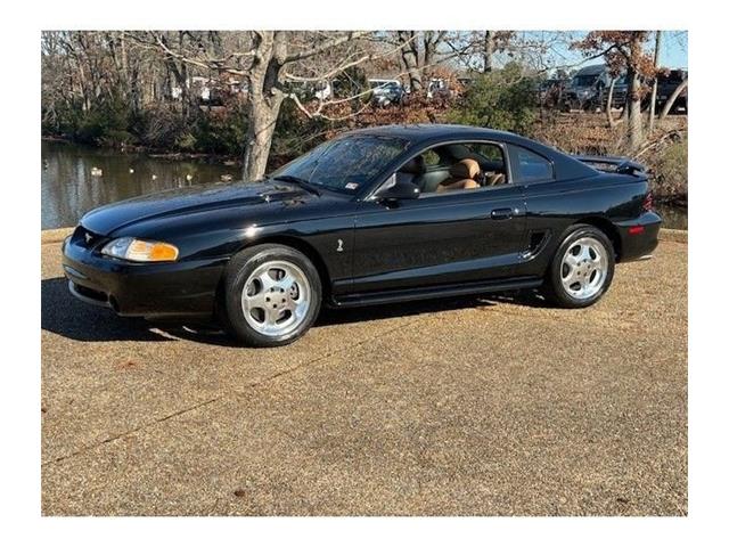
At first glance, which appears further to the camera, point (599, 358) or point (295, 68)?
point (295, 68)

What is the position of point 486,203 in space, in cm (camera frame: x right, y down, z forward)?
(92, -53, 580)

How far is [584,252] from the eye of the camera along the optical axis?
20.8 feet

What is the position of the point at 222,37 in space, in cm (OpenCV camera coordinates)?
(-307, -511, 1673)

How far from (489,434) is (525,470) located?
0.39 meters

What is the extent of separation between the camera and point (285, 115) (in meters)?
26.8

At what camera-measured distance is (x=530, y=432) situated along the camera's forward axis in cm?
396

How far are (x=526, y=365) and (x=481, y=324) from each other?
0.91 meters

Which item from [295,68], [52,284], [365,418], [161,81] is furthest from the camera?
[161,81]

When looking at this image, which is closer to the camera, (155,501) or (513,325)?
(155,501)

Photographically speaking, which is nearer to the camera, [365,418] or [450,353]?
[365,418]

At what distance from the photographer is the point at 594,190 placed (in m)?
6.35

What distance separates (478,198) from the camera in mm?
5801

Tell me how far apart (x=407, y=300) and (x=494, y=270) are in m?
0.78

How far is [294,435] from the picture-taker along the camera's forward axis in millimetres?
3854

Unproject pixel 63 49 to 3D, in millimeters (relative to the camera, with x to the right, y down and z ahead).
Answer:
(-9918, -7368, 25484)

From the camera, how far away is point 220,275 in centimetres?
494

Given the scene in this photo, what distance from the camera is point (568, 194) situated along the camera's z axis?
6211mm

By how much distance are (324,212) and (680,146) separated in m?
17.7

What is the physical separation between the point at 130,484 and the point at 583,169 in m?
4.59

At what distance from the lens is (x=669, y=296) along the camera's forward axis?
6848 millimetres

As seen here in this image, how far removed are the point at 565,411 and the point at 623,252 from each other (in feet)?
8.90

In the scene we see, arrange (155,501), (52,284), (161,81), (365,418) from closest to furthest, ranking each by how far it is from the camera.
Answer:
1. (155,501)
2. (365,418)
3. (52,284)
4. (161,81)
